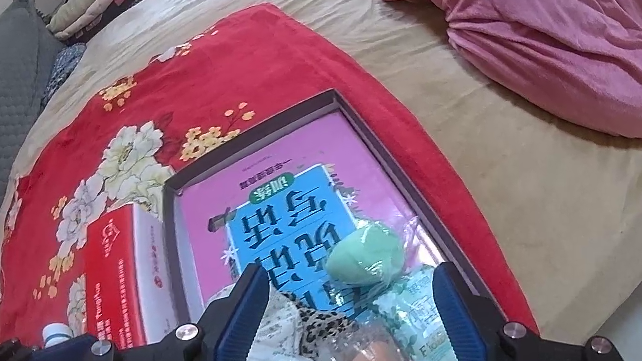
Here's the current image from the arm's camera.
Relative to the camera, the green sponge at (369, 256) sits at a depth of 205 mm.
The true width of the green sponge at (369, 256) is 54 mm.
